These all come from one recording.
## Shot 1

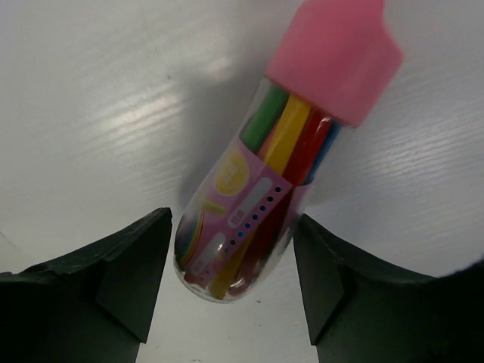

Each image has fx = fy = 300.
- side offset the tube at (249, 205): 0.009 meters to the right.
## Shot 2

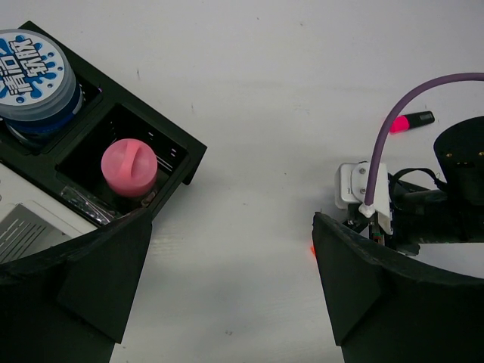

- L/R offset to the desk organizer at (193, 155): 0.038 meters to the left.
